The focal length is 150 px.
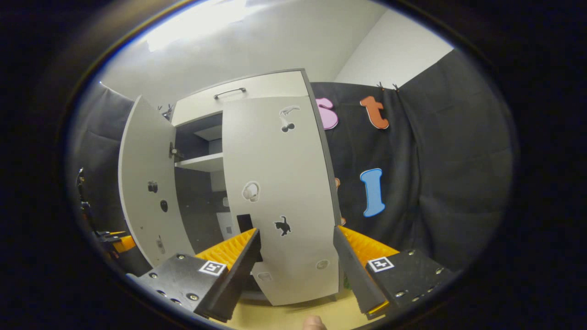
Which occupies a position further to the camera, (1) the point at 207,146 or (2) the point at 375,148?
(2) the point at 375,148

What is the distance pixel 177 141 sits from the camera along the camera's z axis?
0.380m

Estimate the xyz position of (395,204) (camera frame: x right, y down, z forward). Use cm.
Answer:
(63.7, 26.1, 74.0)

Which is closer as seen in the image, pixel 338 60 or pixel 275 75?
pixel 275 75

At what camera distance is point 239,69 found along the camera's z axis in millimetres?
1277

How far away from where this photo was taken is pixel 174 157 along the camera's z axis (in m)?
0.362

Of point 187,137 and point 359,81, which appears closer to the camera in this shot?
point 187,137

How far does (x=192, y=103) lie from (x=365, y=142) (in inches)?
34.11

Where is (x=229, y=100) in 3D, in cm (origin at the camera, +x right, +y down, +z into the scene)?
(-20.8, -24.7, 39.6)

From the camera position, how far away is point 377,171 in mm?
761

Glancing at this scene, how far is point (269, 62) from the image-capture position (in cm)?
128.2

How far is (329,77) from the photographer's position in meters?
1.743

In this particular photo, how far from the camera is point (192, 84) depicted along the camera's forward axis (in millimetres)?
1227

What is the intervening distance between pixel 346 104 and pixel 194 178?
91.1 centimetres

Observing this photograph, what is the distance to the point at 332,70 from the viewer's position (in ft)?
5.181

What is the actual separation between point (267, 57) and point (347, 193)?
5.623 feet

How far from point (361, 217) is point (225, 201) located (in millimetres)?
737

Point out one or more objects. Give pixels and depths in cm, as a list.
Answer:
- cabinet [238,94]: 40.0 cm
- shelf [202,162]: 40.3 cm
